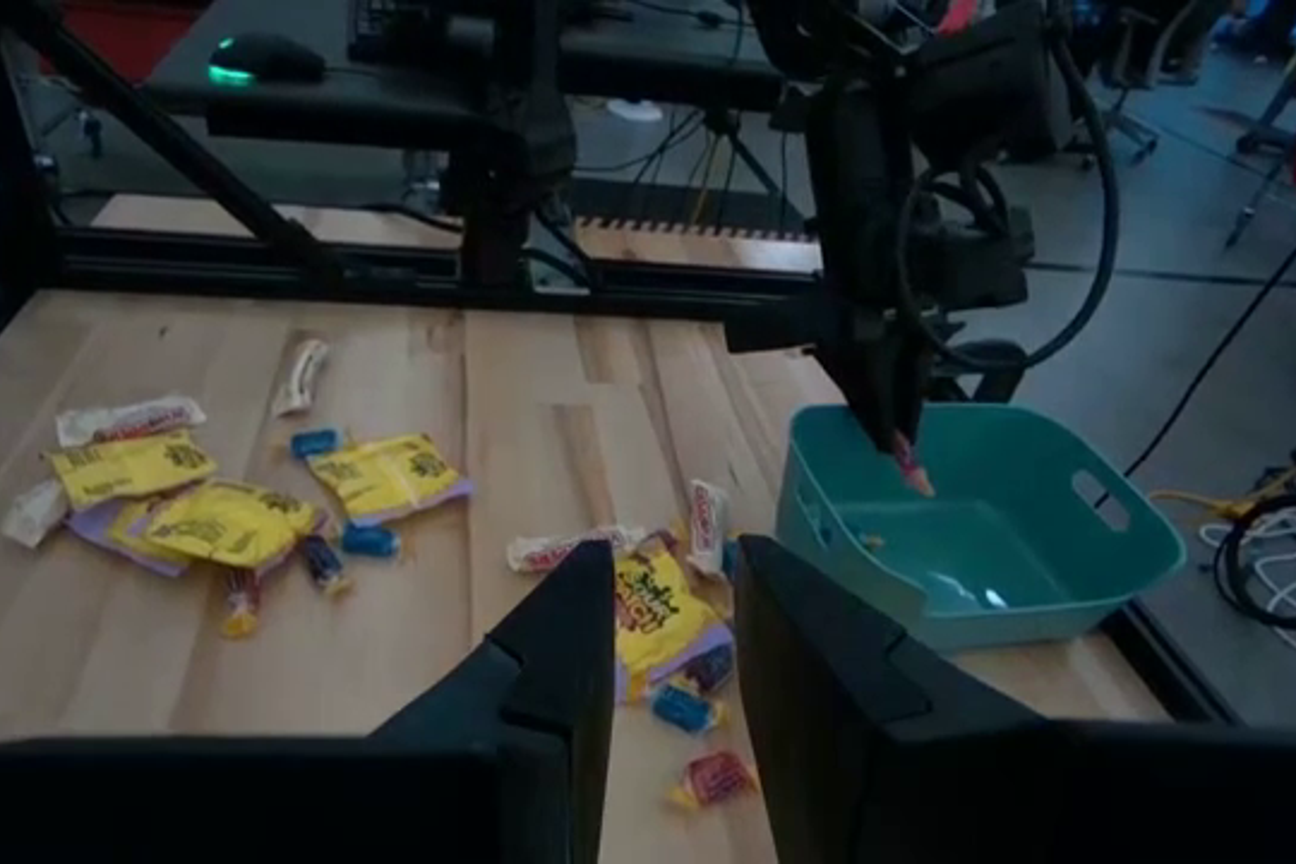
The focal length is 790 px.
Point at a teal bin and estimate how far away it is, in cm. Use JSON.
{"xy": [1002, 565], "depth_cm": 50.7}
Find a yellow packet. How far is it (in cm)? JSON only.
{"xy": [138, 466], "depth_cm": 45.0}
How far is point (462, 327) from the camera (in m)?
0.649
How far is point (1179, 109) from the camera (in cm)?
474.1
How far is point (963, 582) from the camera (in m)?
0.490
